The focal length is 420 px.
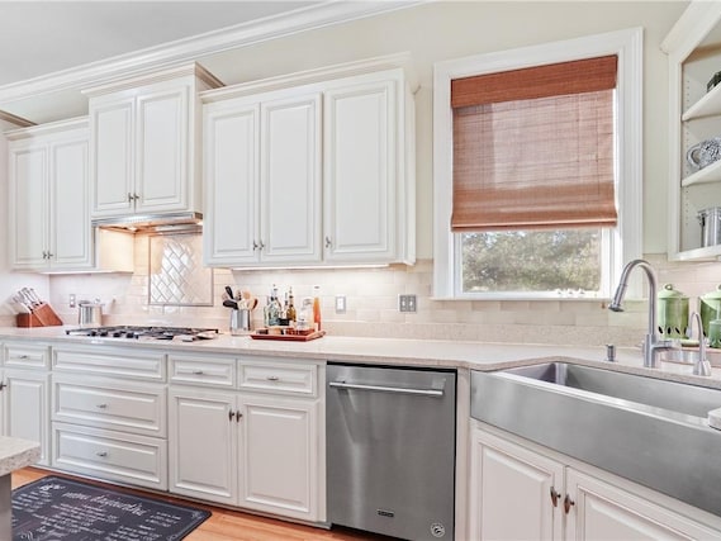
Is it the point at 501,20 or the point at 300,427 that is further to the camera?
the point at 501,20

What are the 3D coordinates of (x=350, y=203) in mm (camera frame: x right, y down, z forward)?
(-58, -382, 2404)

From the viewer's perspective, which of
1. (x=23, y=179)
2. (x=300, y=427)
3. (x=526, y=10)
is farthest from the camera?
(x=23, y=179)

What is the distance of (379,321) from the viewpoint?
266cm

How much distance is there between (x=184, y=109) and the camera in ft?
8.74

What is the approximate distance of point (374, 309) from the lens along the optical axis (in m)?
2.68

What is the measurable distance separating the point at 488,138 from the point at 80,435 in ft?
9.96

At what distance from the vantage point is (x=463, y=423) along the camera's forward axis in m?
1.84

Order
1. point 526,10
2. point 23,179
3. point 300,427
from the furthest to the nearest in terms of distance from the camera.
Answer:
point 23,179
point 526,10
point 300,427

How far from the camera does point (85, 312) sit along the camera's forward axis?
3.26m

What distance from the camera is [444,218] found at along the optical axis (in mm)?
2552

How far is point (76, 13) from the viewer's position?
9.12 feet

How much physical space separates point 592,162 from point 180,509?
290 cm

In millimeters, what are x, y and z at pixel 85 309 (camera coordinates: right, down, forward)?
(-2138, 306, 3258)

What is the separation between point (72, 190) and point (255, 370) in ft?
7.11

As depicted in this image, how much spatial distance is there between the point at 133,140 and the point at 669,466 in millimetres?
3154

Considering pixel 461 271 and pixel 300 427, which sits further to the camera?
pixel 461 271

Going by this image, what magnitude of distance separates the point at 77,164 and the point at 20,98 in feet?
4.27

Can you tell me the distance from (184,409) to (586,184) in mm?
2507

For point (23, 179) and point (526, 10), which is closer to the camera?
point (526, 10)

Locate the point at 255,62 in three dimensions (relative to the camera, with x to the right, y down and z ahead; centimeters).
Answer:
(-75, -149, 302)

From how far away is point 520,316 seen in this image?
243 cm

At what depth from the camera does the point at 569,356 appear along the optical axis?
1.99 metres
